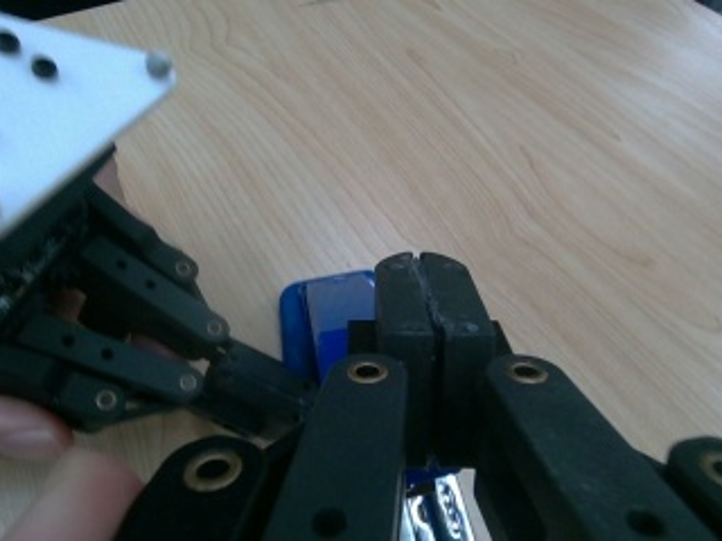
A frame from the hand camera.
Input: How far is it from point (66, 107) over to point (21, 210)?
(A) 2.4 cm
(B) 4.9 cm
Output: A
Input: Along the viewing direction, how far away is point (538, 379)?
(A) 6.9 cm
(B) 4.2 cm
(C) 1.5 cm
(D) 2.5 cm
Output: A
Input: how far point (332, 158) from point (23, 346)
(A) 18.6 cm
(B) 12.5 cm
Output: A
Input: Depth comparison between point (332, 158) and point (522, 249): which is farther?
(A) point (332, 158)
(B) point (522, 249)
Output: A
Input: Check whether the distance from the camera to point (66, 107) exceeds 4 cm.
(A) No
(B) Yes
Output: B
